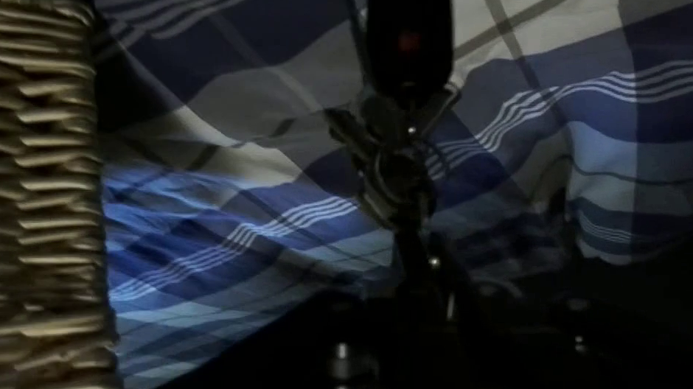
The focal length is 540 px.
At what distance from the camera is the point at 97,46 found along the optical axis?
0.355 meters

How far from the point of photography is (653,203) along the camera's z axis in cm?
62.8

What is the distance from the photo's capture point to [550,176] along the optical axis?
25.48 inches

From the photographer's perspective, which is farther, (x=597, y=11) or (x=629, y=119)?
(x=629, y=119)

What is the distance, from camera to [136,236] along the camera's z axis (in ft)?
1.896

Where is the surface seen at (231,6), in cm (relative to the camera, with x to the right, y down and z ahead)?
(-7.1, -11.6, 33.4)

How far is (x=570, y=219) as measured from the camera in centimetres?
74.0

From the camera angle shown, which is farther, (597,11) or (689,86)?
(689,86)

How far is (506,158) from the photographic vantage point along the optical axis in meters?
0.563

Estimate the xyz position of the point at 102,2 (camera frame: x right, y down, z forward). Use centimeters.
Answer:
(-14.7, -11.5, 32.2)

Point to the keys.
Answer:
(390,118)

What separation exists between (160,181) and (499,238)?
0.472m

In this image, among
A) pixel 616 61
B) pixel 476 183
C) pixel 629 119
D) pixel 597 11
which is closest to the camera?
pixel 597 11

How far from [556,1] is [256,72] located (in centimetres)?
21.5

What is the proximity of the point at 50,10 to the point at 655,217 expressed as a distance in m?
0.647

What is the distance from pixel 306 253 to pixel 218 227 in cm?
13.5

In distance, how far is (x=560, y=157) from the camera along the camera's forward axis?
62.9 cm

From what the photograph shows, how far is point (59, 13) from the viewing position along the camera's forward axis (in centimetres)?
31.4
